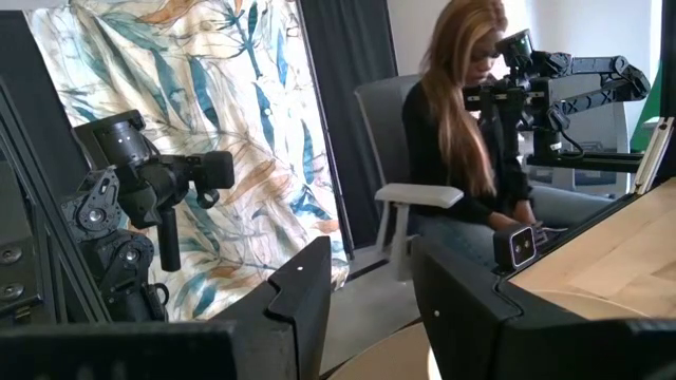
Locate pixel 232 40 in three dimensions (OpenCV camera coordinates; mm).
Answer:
(-587, -785, 1773)

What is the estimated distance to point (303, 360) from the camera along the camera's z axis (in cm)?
6.6

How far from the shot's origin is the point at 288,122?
1912 millimetres

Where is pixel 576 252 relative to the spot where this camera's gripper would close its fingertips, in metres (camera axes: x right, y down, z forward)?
(0.292, 0.062, 0.337)

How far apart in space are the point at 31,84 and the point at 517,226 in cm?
196.7

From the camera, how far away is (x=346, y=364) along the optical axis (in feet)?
1.081

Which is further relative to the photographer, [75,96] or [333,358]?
[75,96]

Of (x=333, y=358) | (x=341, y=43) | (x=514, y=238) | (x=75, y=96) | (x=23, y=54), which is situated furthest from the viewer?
(x=341, y=43)

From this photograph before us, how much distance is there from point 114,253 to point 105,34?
1.692 metres

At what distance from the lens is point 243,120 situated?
72.56 inches

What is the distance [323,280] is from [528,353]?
1.89 inches

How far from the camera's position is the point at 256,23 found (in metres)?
1.788

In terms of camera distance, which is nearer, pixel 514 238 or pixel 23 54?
pixel 514 238

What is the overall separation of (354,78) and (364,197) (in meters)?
0.743

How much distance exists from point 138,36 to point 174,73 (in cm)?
22.8

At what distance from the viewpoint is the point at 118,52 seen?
1.662 metres

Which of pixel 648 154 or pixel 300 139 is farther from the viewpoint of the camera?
pixel 300 139

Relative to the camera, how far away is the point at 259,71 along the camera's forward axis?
72.03 inches

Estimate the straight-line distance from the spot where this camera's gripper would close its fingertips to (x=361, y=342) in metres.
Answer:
0.294

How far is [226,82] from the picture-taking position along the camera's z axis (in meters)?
1.795

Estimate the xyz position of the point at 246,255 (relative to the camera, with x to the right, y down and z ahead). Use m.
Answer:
(-0.548, 0.358, 1.895)

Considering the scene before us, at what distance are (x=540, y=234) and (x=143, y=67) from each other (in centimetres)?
190.1

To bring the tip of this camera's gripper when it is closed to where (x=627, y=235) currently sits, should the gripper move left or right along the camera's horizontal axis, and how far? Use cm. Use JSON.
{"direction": "right", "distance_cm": 37.0}

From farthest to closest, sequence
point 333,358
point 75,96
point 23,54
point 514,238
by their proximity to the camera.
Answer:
1. point 75,96
2. point 23,54
3. point 514,238
4. point 333,358

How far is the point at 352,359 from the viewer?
13.16 inches

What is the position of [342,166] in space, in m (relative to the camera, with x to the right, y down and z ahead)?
(-0.017, -0.157, 2.142)

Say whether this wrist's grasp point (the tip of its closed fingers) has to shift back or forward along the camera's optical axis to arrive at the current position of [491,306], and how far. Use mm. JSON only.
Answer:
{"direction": "back", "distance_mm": 47}
